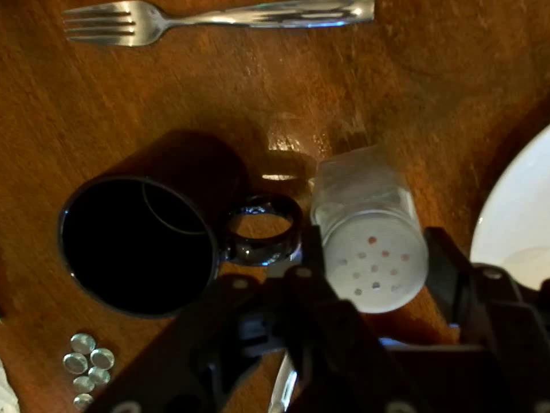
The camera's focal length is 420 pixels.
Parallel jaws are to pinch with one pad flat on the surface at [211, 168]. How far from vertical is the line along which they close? 89°.
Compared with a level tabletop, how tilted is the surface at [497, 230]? 31°.
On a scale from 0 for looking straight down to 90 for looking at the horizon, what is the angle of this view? 23°.
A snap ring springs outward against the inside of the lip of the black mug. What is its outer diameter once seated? 3.0 in.
